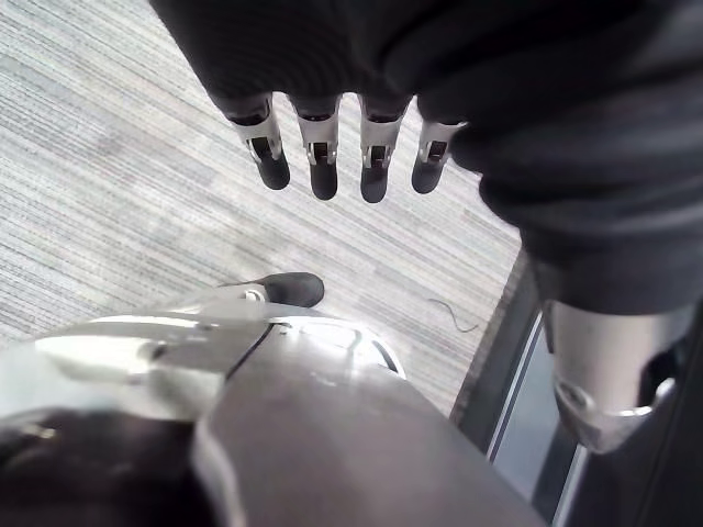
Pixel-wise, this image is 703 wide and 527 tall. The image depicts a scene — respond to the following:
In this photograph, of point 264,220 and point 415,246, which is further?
point 415,246

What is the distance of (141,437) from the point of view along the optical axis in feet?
0.238

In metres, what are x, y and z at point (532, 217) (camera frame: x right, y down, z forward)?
(0.033, -0.011, 0.065)

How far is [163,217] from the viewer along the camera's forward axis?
0.499 metres

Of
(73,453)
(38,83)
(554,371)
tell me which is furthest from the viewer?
(38,83)

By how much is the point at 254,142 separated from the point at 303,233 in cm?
41.5

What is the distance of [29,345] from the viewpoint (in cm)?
10.9

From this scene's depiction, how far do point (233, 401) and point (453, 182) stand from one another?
1.950ft

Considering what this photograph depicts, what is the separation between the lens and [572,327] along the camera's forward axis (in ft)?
0.247

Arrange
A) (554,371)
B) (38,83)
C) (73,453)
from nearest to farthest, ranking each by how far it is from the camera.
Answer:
(73,453), (554,371), (38,83)

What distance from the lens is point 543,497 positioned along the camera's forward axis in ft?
1.690

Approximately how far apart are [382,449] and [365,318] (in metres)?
0.497

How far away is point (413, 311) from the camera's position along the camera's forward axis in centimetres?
59.6

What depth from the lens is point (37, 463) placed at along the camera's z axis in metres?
0.063

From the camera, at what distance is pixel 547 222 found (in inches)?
2.47

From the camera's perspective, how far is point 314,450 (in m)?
0.075

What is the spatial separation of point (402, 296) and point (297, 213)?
0.231 m

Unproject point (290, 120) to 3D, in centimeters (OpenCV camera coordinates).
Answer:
(-11.6, -24.7, 54.3)

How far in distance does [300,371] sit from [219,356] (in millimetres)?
28

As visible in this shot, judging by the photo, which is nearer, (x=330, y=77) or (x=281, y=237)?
(x=330, y=77)

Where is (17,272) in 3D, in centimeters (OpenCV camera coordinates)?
(-47.6, 0.0, 45.7)

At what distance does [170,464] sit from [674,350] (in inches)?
4.24

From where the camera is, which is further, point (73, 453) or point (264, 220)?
point (264, 220)
